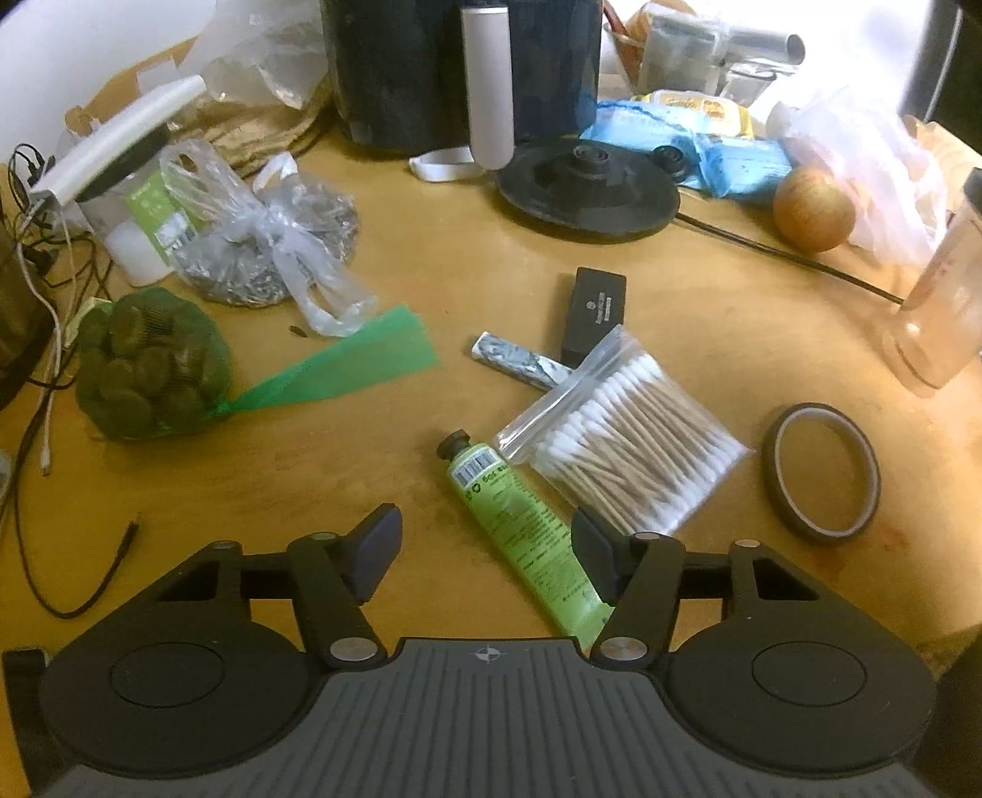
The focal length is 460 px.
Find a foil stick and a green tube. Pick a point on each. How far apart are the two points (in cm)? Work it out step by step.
Foil stick: pixel (519, 367), depth ≈ 23.5 cm
Green tube: pixel (525, 530), depth ≈ 18.4 cm
Difference in the image plane ≈ 7.2 cm
Depth difference = 23.5 - 18.4 = 5.1 cm
Total distance = sqrt(difference in the image plane^2 + depth difference^2) = sqrt(7.2^2 + 5.1^2) = 8.8 cm
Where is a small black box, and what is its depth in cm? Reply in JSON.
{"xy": [594, 313], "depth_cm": 24.7}
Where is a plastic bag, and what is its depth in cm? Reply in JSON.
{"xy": [270, 245], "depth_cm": 26.6}
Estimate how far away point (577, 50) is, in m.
0.296
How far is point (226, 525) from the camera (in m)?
0.202
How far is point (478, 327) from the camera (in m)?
0.262
